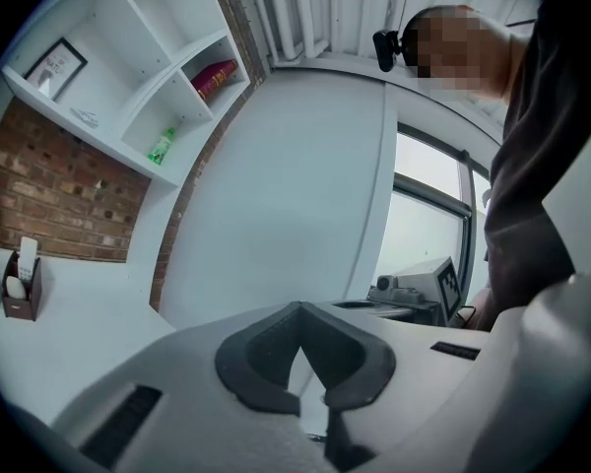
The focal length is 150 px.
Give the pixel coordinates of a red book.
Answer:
[217,77]

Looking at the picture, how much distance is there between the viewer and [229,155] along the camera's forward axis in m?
0.84

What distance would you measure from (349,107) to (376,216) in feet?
2.63

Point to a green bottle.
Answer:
[163,146]

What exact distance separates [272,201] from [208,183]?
18.19 inches

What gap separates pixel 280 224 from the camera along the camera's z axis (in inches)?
28.83

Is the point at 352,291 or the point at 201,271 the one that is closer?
the point at 352,291

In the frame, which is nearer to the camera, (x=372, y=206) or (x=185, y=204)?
(x=372, y=206)

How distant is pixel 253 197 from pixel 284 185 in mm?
177

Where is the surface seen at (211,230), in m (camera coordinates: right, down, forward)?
(-0.479, -0.033, 0.782)

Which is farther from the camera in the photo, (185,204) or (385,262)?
(385,262)

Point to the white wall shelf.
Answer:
(131, 68)

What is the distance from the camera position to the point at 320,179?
73.7 centimetres

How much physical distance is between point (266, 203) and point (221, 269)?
1.408ft

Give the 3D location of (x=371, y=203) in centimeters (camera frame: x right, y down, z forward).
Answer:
(38.2, -16.3, 68.2)

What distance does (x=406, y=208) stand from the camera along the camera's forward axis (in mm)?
940

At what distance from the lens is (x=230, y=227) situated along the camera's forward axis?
0.77 metres

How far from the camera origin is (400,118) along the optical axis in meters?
0.98

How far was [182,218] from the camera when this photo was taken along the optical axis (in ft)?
2.71

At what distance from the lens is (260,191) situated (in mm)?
770
